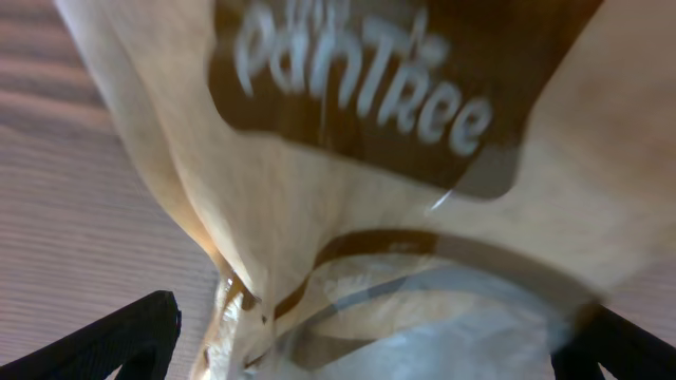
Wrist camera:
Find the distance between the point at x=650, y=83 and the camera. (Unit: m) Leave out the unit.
0.096

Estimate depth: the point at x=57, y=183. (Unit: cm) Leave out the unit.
11.6

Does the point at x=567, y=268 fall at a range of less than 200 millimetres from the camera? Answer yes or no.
yes

